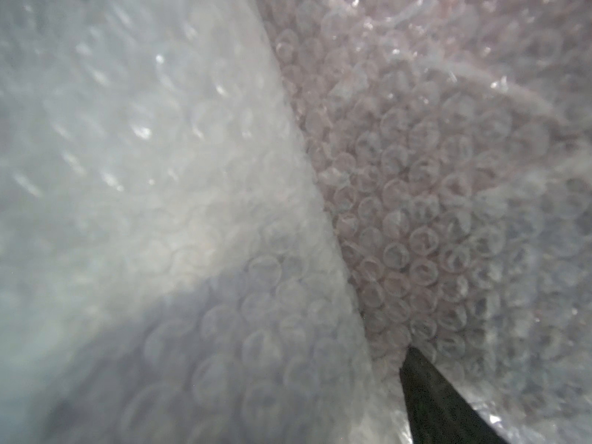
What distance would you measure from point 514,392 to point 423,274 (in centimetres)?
4.9

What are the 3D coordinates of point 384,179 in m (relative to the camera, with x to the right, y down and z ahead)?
(0.031, -0.014, 0.086)

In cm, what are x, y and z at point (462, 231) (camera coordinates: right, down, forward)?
(5.5, 0.3, 7.8)

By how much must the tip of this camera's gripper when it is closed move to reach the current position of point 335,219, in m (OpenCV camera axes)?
(0.009, -0.050, 0.001)

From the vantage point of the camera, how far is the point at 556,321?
0.239 ft

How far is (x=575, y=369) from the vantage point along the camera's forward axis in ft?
0.241

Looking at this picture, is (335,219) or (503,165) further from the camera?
(335,219)

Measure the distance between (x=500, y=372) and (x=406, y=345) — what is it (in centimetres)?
3.1

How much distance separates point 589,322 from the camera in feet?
0.228

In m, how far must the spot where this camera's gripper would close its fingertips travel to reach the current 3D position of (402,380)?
0.037

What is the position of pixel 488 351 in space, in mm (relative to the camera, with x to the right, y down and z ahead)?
(68, 42, 83)

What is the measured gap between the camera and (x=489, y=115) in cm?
7.0

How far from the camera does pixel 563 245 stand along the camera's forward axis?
0.068 meters

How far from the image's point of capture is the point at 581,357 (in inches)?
2.84

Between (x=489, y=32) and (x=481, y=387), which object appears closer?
(x=489, y=32)

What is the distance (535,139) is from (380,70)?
49 millimetres

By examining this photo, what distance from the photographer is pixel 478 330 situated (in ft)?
0.272

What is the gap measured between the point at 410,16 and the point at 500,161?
5.0cm

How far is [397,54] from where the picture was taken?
76 millimetres

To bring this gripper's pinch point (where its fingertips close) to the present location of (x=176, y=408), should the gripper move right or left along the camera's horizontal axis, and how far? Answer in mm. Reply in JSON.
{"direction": "left", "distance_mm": 33}

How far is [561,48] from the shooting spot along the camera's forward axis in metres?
0.061

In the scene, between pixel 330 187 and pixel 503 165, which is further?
pixel 330 187

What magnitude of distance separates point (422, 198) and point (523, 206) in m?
0.028

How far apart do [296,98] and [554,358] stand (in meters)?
0.119
